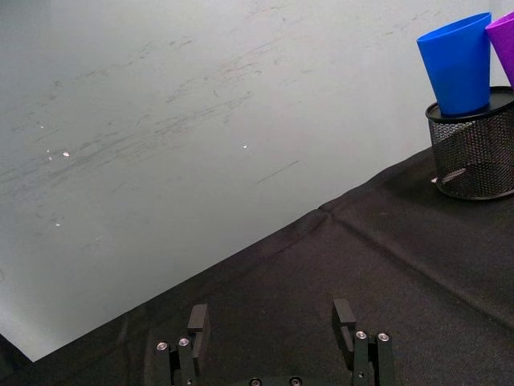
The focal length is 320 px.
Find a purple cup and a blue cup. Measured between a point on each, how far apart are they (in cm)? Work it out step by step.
Purple cup: at (500, 30), depth: about 26.4 cm
Blue cup: at (455, 50), depth: about 29.0 cm
Offset across the image: about 2.2 cm
Depth offset = 29.0 - 26.4 = 2.6 cm
Distance = sqrt(offset across the image^2 + depth offset^2) = sqrt(2.2^2 + 2.6^2) = 3.4 cm
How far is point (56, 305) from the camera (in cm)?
66.1
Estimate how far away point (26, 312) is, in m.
0.642
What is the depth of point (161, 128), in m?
0.632
